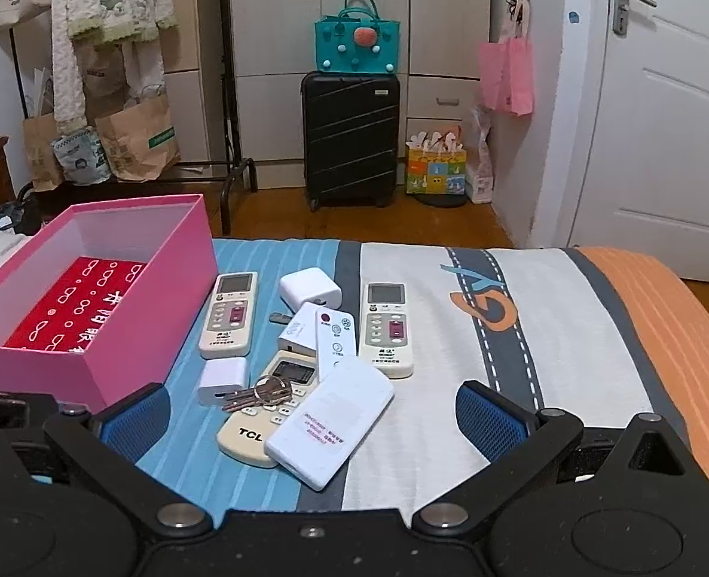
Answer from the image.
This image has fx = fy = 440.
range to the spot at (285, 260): 23.0in
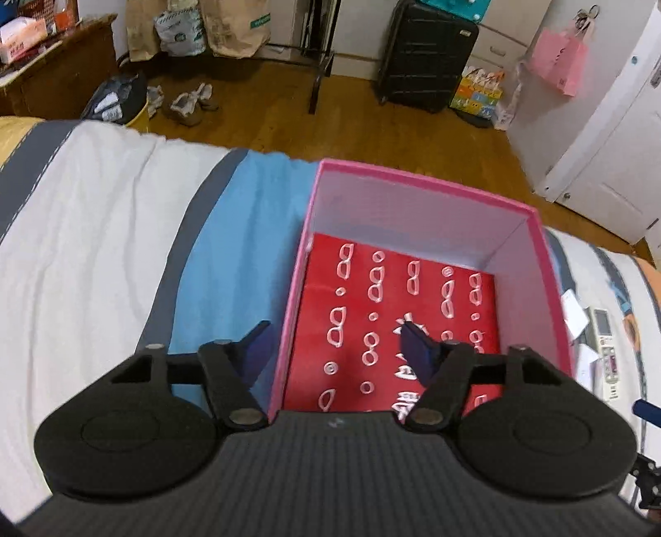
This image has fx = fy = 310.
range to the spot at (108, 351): 8.4in
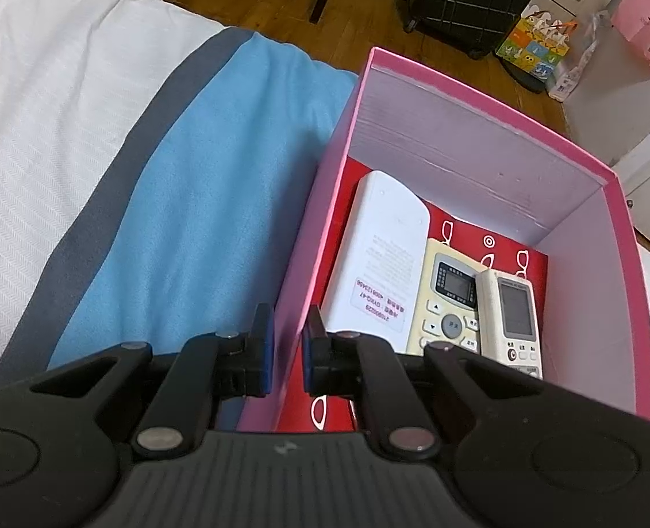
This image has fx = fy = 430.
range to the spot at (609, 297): 9.6in
